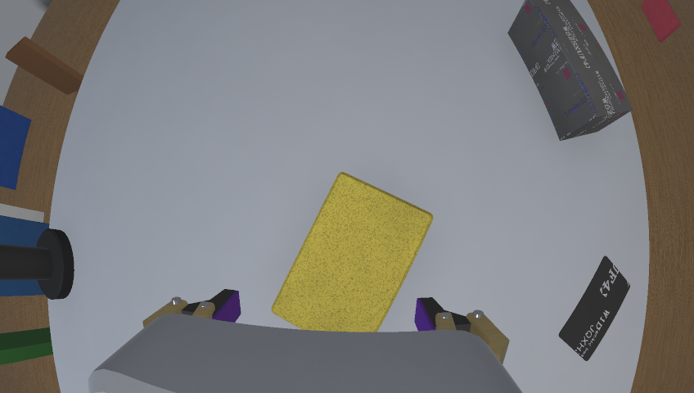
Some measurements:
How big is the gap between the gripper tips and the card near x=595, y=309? About 0.243 meters
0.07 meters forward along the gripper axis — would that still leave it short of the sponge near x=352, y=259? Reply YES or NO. NO
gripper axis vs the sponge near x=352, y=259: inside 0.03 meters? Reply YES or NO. YES
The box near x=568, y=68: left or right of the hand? Right
